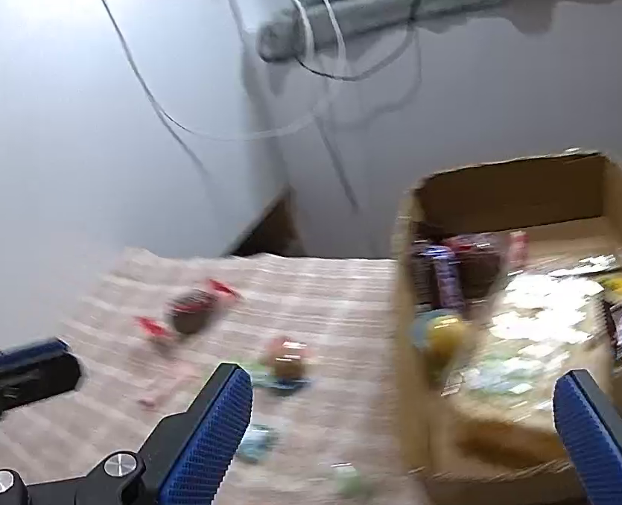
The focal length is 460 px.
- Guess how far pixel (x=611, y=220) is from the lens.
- 12.1 in
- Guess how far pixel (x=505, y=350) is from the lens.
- 8.5 in
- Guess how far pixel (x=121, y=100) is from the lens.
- 22.3 in
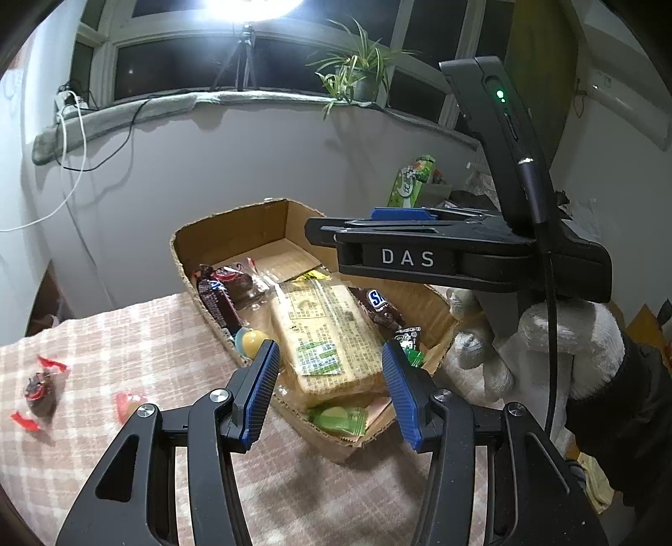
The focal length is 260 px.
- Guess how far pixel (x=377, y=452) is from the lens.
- 6.6 in
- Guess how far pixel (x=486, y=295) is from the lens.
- 4.4 in
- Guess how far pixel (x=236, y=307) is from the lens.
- 9.5 in
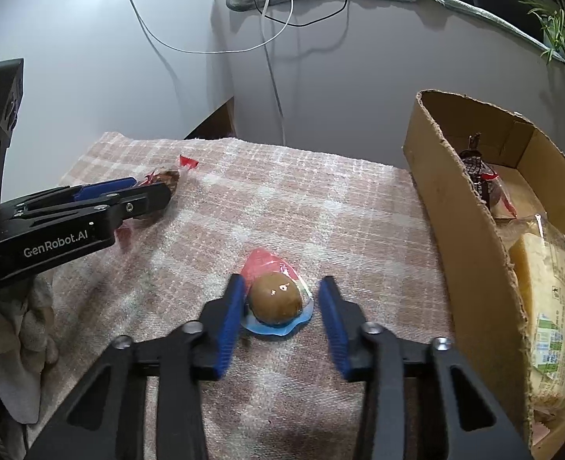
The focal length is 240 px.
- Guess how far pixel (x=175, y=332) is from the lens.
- 2.8 in
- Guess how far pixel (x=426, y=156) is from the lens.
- 5.1 in
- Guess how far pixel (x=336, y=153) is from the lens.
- 24.5 in
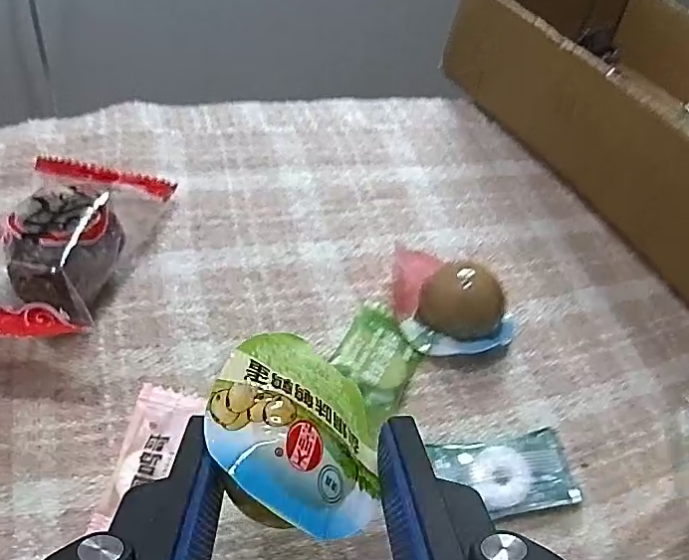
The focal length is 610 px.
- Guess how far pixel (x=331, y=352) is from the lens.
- 7.1 in
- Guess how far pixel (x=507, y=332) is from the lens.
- 7.5 in
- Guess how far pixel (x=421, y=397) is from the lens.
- 6.9 in
